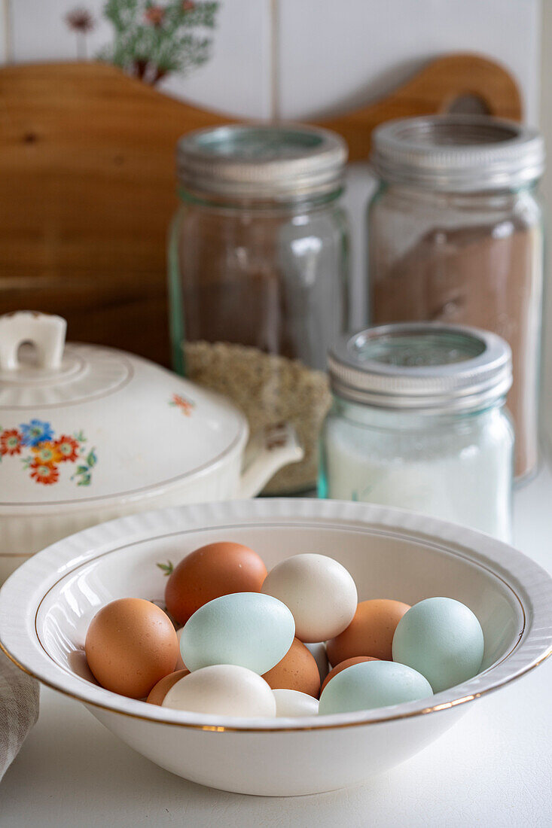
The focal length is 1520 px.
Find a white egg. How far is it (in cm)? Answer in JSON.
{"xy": [223, 692], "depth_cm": 65.5}
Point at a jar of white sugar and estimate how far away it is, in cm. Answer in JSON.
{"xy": [422, 423], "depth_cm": 87.2}
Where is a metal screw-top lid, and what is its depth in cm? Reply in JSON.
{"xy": [421, 366], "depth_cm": 90.9}
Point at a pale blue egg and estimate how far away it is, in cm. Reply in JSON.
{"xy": [372, 687], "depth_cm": 66.4}
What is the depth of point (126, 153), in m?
1.097
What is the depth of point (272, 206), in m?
0.969
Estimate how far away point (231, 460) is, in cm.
88.6
